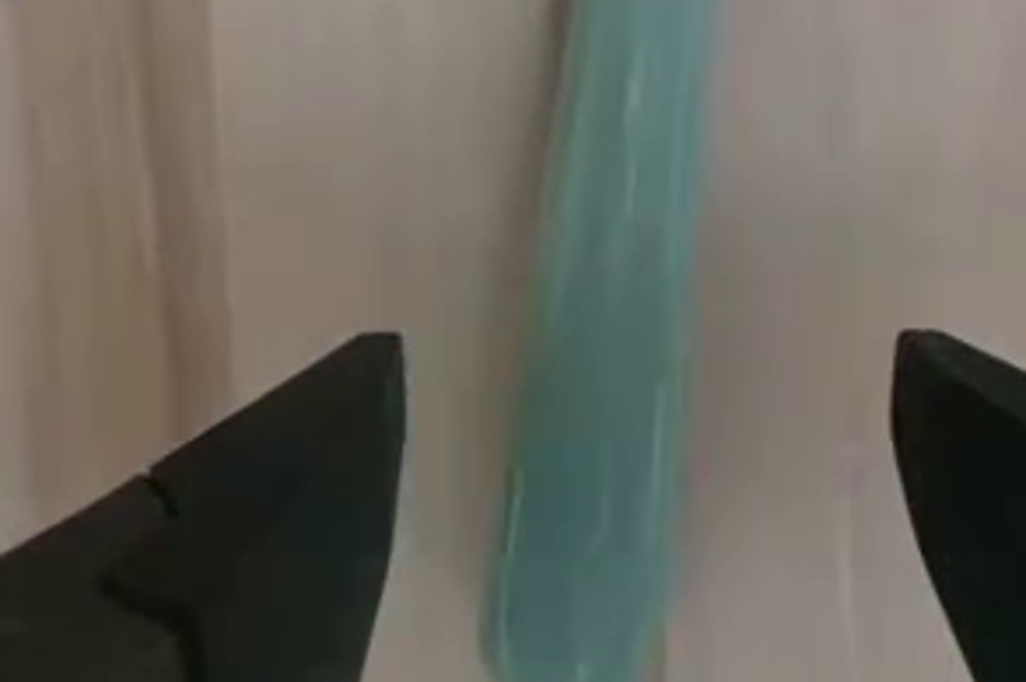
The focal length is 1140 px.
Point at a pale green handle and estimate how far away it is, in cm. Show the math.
Position in the image: (586, 547)
Opposite edges: (543, 243), (693, 263)
Apparent size = √((693 − 543)² + (263 − 243)²) = 151 px
Actual size ≈ 1.7 cm
Depth = focal length × actual size / apparent size = 1140 × 1.7 / 151 = 12.8 cm
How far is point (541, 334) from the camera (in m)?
0.126
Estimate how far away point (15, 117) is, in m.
0.120
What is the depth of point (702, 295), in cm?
12.9
